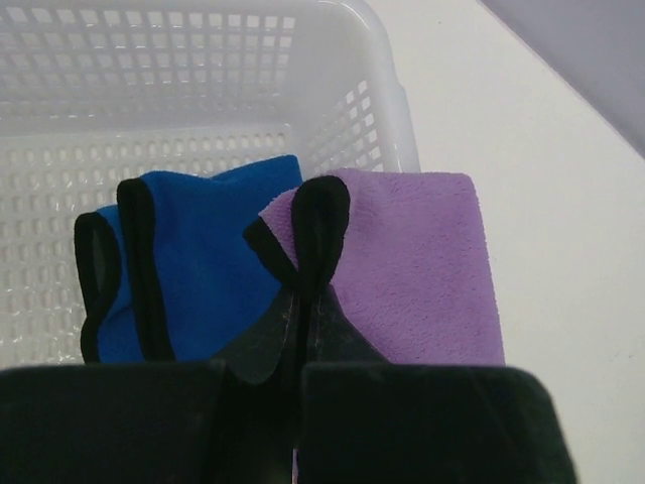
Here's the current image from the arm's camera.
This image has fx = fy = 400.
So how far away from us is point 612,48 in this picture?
35.4 cm

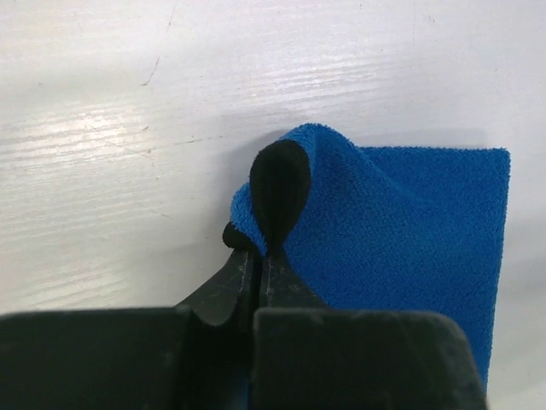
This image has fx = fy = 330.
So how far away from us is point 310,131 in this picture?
13.5 cm

